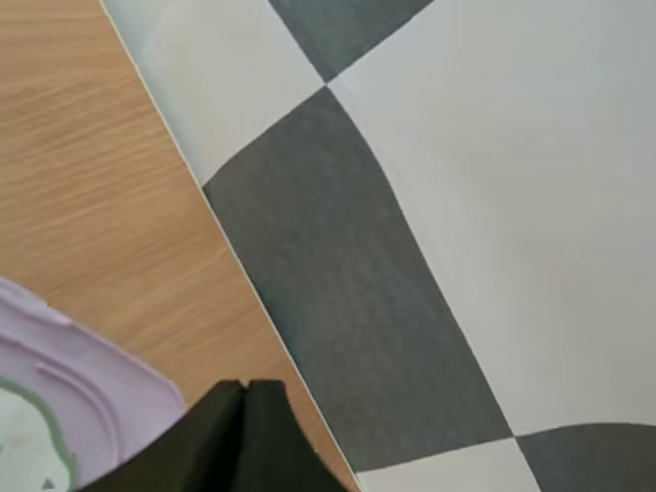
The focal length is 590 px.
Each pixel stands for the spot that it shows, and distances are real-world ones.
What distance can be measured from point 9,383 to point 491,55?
7.55 inches

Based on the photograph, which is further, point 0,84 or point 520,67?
point 0,84

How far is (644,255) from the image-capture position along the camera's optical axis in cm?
16.0

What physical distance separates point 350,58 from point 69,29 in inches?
5.45

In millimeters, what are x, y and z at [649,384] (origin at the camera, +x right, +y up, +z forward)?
(93, -40, 171)

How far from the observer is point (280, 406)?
10.3 centimetres

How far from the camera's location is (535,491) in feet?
0.725

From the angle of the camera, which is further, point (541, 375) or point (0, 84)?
point (0, 84)

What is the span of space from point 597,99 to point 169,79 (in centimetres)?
18.9

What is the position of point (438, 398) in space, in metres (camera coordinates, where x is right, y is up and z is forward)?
(0.044, -0.062, 0.238)

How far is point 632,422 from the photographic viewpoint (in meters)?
0.181

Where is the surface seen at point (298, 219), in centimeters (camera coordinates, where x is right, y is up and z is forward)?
(-1.3, 1.2, 25.6)

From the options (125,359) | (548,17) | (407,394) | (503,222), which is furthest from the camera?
(407,394)

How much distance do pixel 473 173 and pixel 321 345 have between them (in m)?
0.109

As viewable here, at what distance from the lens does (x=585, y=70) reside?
16.0 centimetres

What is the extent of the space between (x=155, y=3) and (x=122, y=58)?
3.2 centimetres

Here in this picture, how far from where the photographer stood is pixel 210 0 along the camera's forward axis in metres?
0.244

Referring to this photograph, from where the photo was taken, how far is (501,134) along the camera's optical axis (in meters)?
0.188

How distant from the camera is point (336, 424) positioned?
0.892 ft

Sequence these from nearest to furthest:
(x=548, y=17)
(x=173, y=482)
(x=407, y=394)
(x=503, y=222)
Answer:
(x=173, y=482), (x=548, y=17), (x=503, y=222), (x=407, y=394)

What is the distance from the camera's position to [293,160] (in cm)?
24.7

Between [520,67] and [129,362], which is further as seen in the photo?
[129,362]
